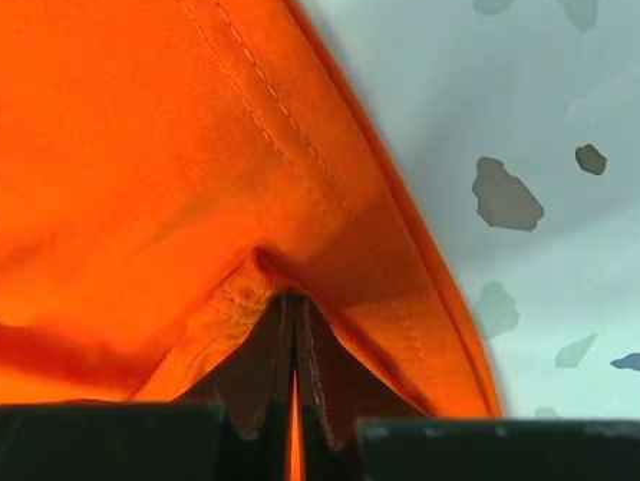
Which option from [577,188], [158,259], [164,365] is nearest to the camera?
[577,188]

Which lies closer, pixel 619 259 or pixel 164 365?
pixel 619 259

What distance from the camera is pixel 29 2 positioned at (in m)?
0.108

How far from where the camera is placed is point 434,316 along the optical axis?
0.143 metres

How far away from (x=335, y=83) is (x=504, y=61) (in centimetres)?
3.1

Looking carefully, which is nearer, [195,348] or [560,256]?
[560,256]

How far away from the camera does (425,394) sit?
0.162 meters

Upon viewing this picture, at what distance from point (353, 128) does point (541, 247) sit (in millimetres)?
50

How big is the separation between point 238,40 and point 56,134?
0.051 meters

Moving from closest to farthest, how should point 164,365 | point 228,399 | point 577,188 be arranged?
point 228,399 → point 577,188 → point 164,365

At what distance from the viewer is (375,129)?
0.114m

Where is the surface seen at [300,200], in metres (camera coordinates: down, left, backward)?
(-0.009, 0.004, -0.126)

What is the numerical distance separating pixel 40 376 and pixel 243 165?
11.9cm

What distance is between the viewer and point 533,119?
0.107m

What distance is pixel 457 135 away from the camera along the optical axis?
11.2 cm

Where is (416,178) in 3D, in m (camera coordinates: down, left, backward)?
(-0.013, -0.020, -0.120)

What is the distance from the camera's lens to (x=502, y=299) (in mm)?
138

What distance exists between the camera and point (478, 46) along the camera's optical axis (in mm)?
100

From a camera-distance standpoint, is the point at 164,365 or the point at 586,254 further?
the point at 164,365

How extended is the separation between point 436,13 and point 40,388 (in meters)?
0.175

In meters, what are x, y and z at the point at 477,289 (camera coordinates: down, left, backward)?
(0.012, -0.038, -0.138)

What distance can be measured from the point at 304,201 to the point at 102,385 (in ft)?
0.356

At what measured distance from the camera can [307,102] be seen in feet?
0.369
